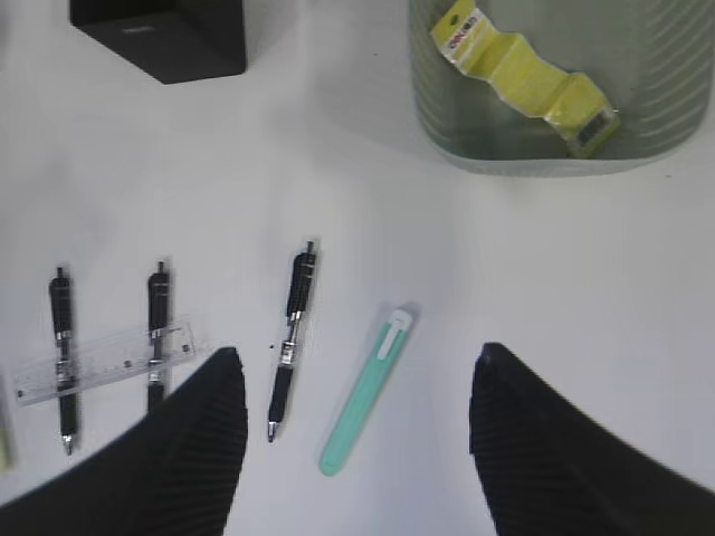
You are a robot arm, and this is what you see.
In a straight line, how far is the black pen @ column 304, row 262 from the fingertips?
Distance is 27.7 centimeters.
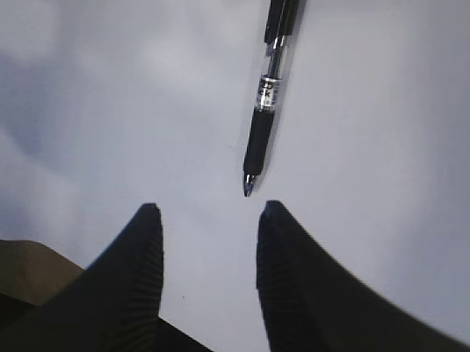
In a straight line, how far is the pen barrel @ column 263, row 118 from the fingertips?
Distance is 12.2 centimeters.
